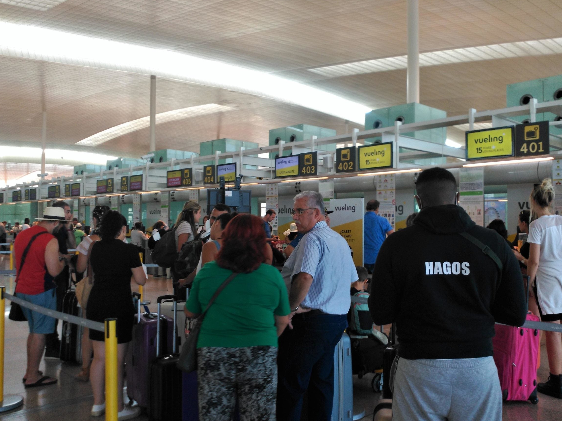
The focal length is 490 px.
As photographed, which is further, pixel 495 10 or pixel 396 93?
pixel 396 93

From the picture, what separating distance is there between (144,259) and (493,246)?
1346cm

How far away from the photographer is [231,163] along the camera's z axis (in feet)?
38.4

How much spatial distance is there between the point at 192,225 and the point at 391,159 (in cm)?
432

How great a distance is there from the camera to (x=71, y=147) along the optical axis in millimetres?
40904

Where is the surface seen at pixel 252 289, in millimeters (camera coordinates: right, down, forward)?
(-150, 420, 2604)

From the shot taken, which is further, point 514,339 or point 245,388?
point 514,339

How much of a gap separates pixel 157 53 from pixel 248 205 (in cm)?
1458

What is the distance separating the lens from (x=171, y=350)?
172 inches

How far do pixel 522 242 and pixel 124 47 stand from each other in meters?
16.8

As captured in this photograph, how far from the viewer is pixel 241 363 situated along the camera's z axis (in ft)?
8.52

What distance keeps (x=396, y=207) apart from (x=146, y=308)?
25.9ft

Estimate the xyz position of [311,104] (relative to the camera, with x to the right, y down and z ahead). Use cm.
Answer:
(164, -571, 2629)

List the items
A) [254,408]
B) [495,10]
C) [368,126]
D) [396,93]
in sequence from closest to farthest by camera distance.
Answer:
[254,408], [368,126], [495,10], [396,93]

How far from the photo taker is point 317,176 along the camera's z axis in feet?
32.1

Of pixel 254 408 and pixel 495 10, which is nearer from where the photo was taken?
pixel 254 408

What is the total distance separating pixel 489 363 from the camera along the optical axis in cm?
196

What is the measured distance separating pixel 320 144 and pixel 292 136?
198cm

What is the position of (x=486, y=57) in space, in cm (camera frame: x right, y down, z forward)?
(797, -594, 1871)

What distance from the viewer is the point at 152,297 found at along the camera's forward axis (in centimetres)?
1001

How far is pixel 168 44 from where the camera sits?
18260 millimetres

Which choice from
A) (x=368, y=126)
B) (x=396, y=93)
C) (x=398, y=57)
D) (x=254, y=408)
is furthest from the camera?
(x=396, y=93)

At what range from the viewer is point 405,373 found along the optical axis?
6.54 ft
